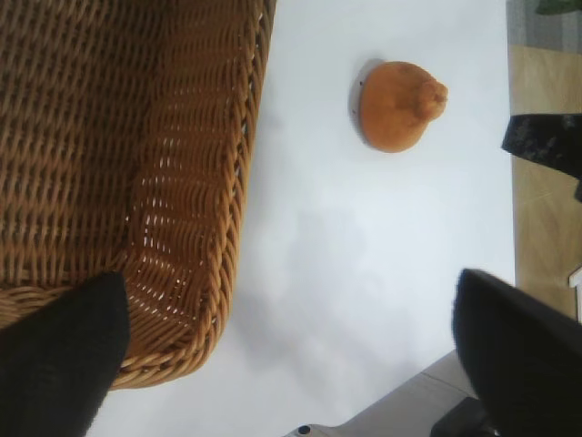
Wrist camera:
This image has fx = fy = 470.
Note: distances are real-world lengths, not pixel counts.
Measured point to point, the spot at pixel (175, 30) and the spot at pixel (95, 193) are 11.0 centimetres apart.
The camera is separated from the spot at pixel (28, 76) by 24.7 centimetres.
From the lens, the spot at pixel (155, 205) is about 27.8 centimetres away.
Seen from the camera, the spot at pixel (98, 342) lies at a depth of 10.7 centimetres.
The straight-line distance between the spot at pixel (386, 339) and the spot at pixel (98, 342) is 42.1 centimetres.
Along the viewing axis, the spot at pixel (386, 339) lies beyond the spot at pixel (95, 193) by 21.9 centimetres.
